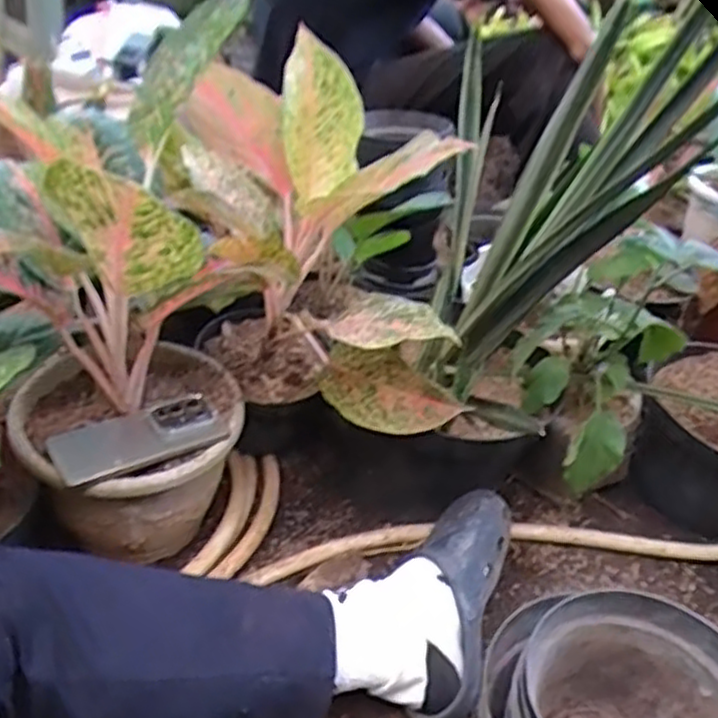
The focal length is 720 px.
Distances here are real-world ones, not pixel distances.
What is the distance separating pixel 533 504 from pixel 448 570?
25.6 centimetres

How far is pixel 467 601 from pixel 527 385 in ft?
0.888

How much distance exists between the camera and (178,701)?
556 mm

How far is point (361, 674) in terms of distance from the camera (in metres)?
0.649

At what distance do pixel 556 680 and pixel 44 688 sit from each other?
403mm

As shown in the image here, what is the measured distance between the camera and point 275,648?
0.611 metres

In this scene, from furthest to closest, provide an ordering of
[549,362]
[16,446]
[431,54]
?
[431,54]
[549,362]
[16,446]

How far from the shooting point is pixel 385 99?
4.509 ft

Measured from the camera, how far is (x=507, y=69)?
1.329 m

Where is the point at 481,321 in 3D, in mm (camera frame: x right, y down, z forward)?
(135, -41, 797)

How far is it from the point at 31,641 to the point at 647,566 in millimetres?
698

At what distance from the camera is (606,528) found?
935 millimetres

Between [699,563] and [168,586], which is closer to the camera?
[168,586]

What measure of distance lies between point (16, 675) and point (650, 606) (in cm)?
47.7

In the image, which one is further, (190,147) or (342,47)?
(342,47)

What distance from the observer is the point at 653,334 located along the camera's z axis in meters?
0.823

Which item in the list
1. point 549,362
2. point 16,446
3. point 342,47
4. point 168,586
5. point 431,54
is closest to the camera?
point 168,586

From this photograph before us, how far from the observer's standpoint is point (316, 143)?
754mm

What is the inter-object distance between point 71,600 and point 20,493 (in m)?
0.272

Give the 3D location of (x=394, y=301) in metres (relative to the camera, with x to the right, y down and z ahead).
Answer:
(0.038, -0.062, 0.774)

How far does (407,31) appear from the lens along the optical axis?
130.1cm

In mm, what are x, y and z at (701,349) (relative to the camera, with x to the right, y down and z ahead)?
(481, -13, 1013)

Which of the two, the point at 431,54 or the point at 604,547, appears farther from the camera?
the point at 431,54
